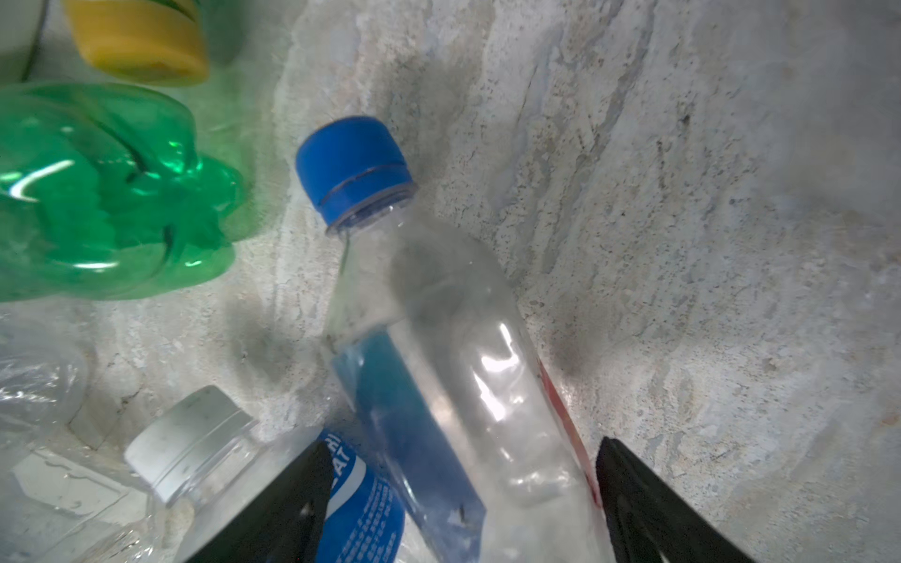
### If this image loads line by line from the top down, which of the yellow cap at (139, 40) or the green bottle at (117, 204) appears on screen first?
the yellow cap

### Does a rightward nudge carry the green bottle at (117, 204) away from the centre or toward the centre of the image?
toward the centre

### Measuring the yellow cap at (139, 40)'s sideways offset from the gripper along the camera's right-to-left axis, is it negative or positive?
positive

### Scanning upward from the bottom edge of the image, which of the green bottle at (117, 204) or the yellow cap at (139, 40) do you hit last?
the yellow cap

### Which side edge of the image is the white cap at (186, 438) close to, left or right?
left

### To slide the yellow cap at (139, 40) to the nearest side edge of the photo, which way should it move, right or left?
left

